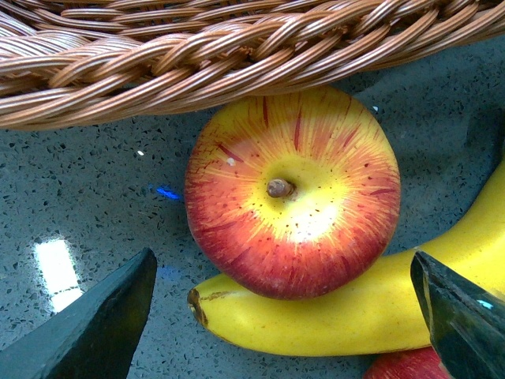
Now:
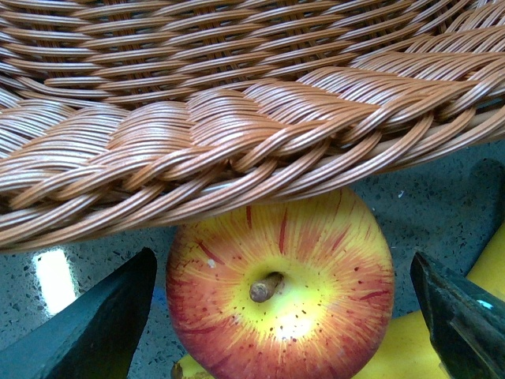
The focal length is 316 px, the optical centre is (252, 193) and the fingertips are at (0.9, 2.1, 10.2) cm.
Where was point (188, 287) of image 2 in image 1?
[209, 186]
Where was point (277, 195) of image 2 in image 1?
[291, 80]
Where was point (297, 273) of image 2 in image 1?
[311, 173]
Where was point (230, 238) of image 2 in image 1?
[249, 137]
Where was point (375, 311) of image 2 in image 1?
[384, 207]
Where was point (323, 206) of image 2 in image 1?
[334, 106]
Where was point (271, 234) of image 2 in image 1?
[287, 131]
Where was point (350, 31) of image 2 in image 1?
out of view
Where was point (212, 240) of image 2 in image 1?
[231, 140]
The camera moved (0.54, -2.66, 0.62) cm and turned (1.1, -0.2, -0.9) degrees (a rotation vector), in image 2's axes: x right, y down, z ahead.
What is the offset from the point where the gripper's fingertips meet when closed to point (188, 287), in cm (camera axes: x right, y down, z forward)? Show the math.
In image 1: (209, 186)
Lens distortion: small
Corrected for the turn = (209, 186) rotated by (-1.1, 0.2, 0.9) degrees = (210, 191)
Disparity in y = 191 − 287 = -96 px
Pixels from centre = 191 − 193 = -2 px
Depth = (focal length × move down − pixels from centre × move ahead) ÷ disparity = (316 × (-2.66) − (-2) × 0.62) ÷ (-96) = (-840.56 − (-1.24)) ÷ (-96) = -839.32 ÷ (-96) = 8.7 cm
Right of the camera = (x − centre x) × depth ÷ focal length = (188 − 252) × 8.7 ÷ 316 = -1.8 cm
Down from the camera = (y − centre y) × depth ÷ focal length = (287 − 193) × 8.7 ÷ 316 = 2.6 cm
Offset = (right, down, depth) − fingertips = (-1.8, 2.6, 8.7) − (0.9, 2.1, 10.2) = (-2.7, 0.5, -1.5) cm
Between the fingers? maybe
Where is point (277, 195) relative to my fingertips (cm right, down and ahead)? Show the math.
In image 1: (291, 80)
Lens distortion: small
Corrected for the turn = (291, 80) rotated by (-1.1, 0.2, 0.9) degrees = (294, 87)
Disparity in y = 87 − 195 = -108 px
Pixels from centre = 87 − 193 = -106 px
Depth = (focal length × move down − pixels from centre × move ahead) ÷ disparity = (316 × (-2.66) − (-106) × 0.62) ÷ (-108) = (-840.56 − (-65.72)) ÷ (-108) = -774.84 ÷ (-108) = 7.2 cm
Right of the camera = (x − centre x) × depth ÷ focal length = (277 − 252) × 7.2 ÷ 316 = 0.6 cm
Down from the camera = (y − centre y) × depth ÷ focal length = (195 − 193) × 7.2 ÷ 316 = 0.0 cm
Offset = (right, down, depth) − fingertips = (0.6, 0.0, 7.2) − (0.9, 2.1, 10.2) = (-0.3, -2.1, -3.0) cm
Between the fingers? no
